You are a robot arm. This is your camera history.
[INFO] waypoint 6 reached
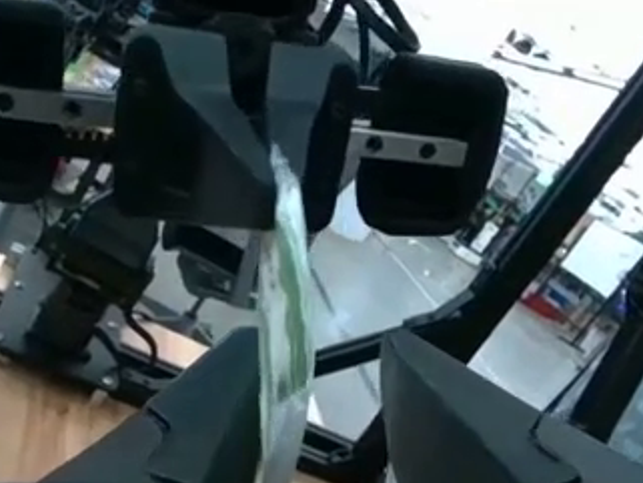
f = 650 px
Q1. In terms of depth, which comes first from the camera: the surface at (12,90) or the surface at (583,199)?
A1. the surface at (12,90)

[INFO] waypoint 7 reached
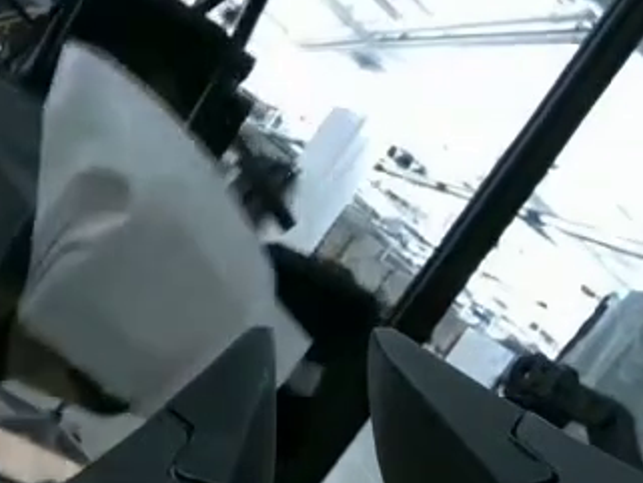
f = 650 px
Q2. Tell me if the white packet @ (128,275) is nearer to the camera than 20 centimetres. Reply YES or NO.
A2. YES

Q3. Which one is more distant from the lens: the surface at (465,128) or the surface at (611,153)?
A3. the surface at (465,128)

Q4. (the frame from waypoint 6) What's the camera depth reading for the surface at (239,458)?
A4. 7.9 centimetres

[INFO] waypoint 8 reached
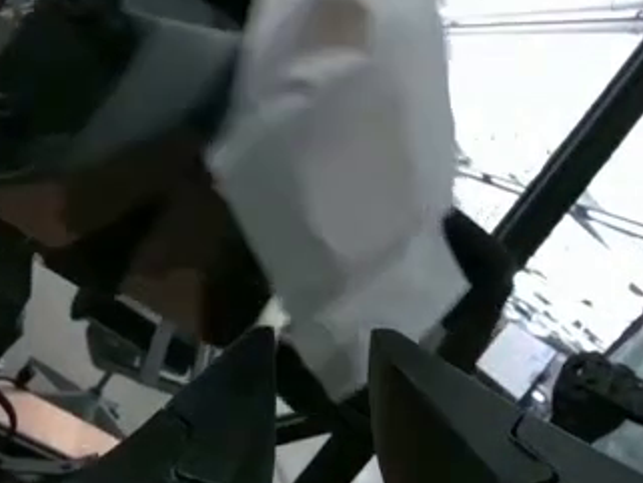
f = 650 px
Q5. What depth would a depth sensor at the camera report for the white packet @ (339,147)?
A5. 7.3 centimetres

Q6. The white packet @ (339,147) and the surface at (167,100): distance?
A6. 2.3 centimetres

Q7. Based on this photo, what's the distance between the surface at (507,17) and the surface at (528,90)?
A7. 47.5 centimetres

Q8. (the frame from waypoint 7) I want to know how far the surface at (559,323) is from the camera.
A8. 416.8 centimetres

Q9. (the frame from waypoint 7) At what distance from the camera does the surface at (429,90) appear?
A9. 441.1 centimetres

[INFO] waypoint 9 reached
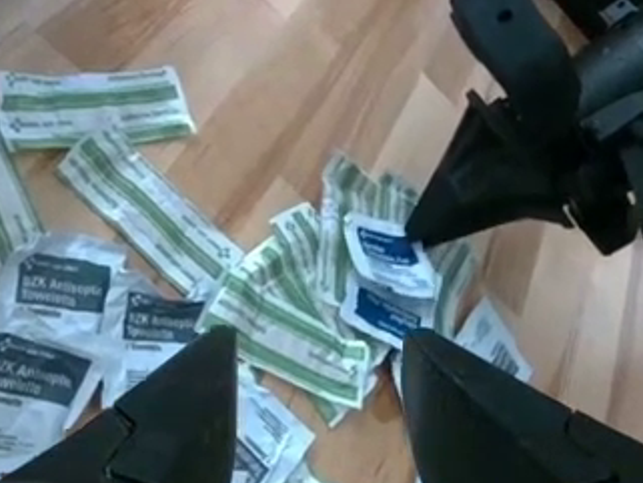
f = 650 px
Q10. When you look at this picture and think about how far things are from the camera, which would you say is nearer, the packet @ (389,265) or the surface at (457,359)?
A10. the surface at (457,359)

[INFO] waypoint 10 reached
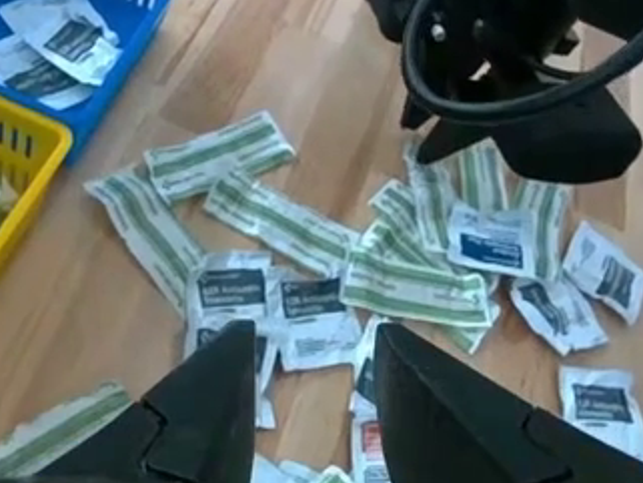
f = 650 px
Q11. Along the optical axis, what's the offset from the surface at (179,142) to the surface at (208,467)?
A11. -29.8 centimetres

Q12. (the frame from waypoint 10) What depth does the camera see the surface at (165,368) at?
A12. 29.8 centimetres

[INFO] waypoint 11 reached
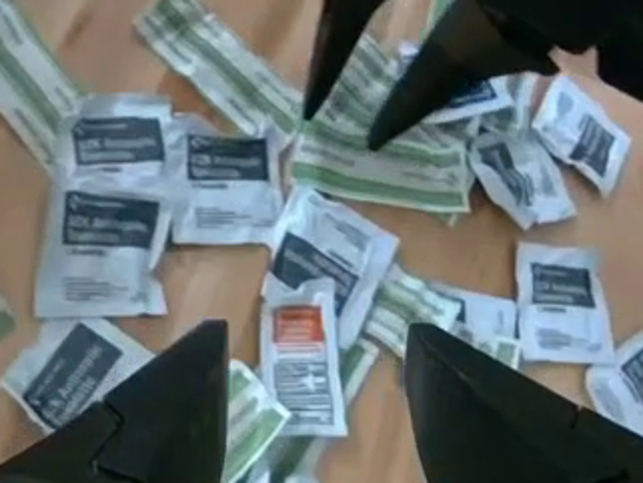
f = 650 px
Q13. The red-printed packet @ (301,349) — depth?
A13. 25.6 centimetres

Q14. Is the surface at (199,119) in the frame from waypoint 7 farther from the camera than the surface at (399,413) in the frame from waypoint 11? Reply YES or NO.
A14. NO

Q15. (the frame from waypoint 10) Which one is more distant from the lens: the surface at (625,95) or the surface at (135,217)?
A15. the surface at (625,95)

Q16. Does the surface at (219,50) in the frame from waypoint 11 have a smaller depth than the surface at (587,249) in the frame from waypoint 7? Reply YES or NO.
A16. YES

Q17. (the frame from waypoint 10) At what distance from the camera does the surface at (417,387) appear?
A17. 8.6 centimetres

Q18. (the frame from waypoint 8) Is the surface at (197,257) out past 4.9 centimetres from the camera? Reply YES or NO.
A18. YES

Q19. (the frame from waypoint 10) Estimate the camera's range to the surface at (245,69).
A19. 40.5 centimetres

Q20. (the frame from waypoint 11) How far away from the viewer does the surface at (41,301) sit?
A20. 22.4 centimetres

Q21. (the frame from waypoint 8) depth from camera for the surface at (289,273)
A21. 8.2 centimetres

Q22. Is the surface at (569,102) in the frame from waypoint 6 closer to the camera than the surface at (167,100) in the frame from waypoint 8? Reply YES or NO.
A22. NO

